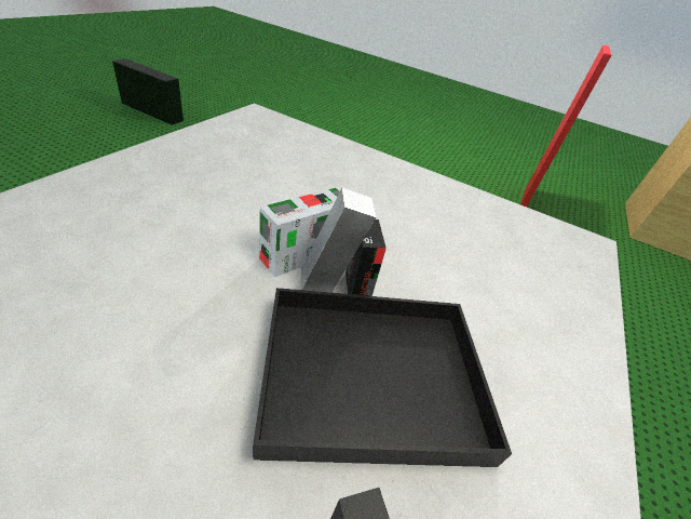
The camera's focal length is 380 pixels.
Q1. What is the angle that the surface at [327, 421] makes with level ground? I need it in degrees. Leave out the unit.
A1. 0

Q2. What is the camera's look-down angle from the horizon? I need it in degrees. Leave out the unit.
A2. 40

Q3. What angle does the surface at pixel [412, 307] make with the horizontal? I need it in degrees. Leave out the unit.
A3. 88

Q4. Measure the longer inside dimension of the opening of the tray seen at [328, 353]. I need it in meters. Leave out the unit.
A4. 0.27

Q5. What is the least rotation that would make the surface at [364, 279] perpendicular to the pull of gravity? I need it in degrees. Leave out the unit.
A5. 90

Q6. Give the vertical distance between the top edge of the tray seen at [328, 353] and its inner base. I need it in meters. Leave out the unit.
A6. 0.03

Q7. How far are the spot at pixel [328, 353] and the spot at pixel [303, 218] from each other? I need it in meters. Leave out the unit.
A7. 0.20

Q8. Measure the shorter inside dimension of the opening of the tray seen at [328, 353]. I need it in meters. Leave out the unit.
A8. 0.21

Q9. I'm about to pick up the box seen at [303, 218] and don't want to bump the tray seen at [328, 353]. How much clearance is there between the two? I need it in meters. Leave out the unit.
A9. 0.06

